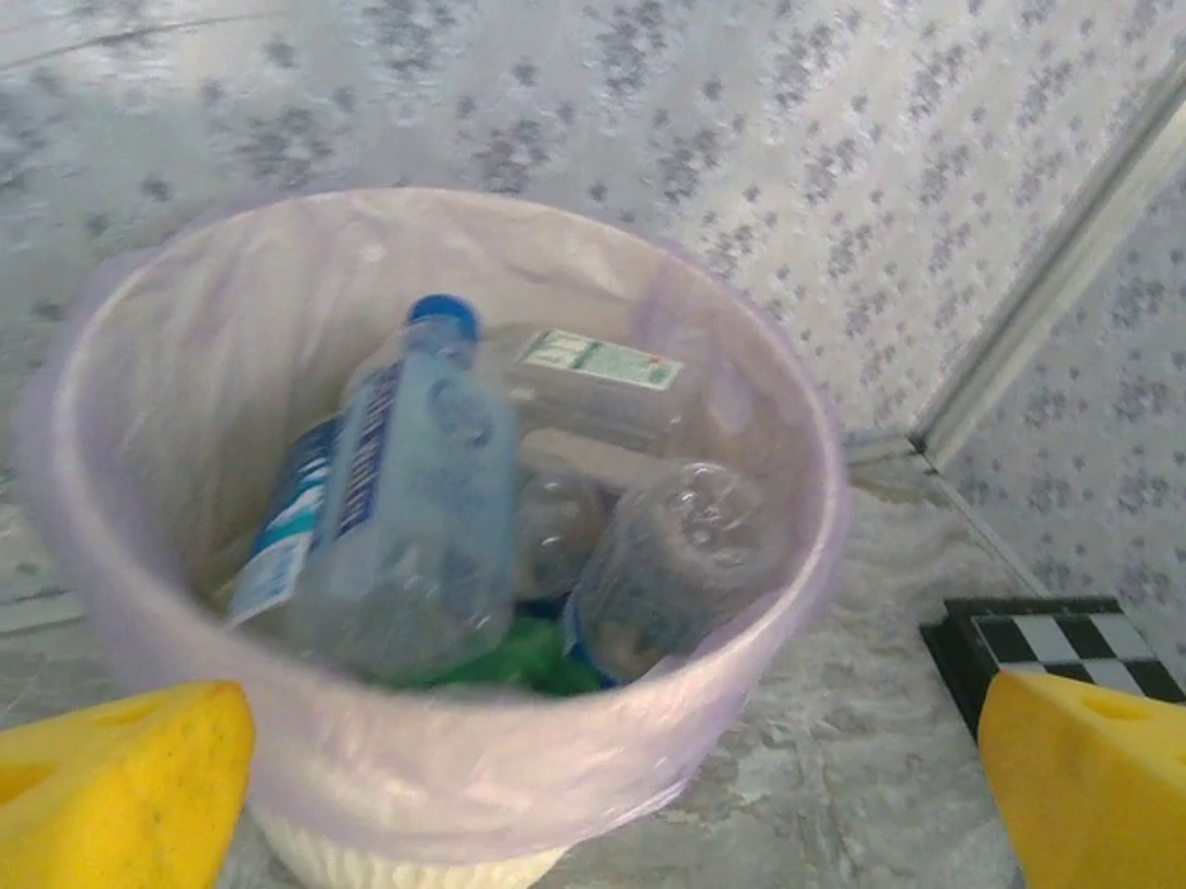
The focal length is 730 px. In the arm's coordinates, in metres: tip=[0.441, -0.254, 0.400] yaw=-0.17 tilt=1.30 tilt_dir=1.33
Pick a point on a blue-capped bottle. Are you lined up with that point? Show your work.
Blue-capped bottle: at (404, 597)
Where the gripper would land if lowered straight down: below the picture
Gap right in the picture ≈ -0.038 m
Gap up in the picture ≈ 0.087 m
Picture right, in the arm's axes = (cos(yaw), sin(yaw)) = (cos(-0.17), sin(-0.17)) = (0.986, -0.169)
Picture up, in the arm's axes = (-sin(yaw), cos(yaw)) = (0.169, 0.986)
Move = gap right * picture right + gap up * picture up = -0.038 * (0.986, -0.169) + 0.087 * (0.169, 0.986) = (-0.023, 0.092) m
Target = tip + move = (0.441, -0.254) + (-0.023, 0.092) = (0.418, -0.162) m
Distance to move = sqrt((-0.023)^2 + 0.092^2) = 0.095 m
Lined up (within 0.02 m)? 0.095 >= 0.02, so no
